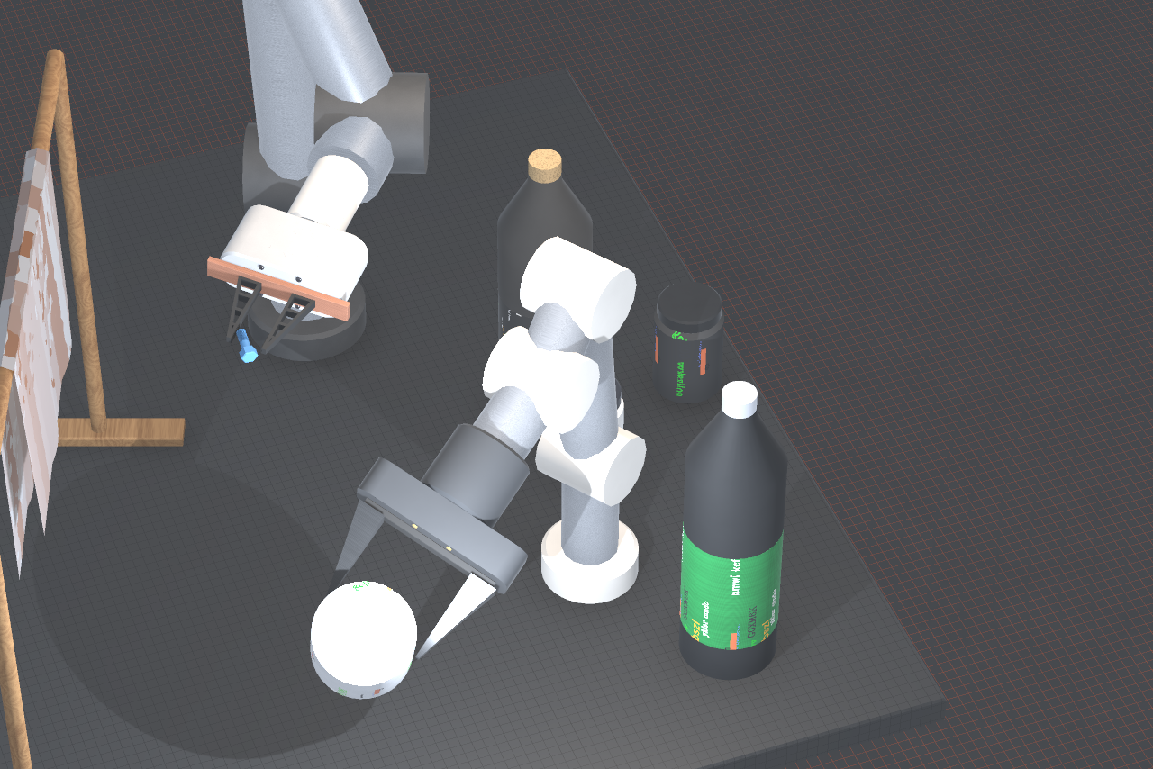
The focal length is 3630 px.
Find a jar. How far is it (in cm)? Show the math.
Pixel: (363, 639)
Endpoints: (363, 582), (363, 698)
Size in the image = 698 - 582 = 116 px
Real size ≈ 9.8 cm
Depth = focal length · real size / size in the image = 3630 · 9.8 / 116 = 306.7 cm
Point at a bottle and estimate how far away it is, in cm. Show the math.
Pixel: (732, 540)
Endpoints: (683, 527), (783, 533)
Size in the image = √((783 - 683)² + (533 - 527)²) = 100 px
Real size ≈ 8.6 cm
Depth = focal length · real size / size in the image = 3630 · 8.6 / 100 = 312.2 cm
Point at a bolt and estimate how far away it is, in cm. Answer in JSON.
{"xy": [246, 348], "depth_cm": 301.7}
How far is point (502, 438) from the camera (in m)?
3.03
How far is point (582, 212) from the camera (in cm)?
332.2
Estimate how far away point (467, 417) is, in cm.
348.7
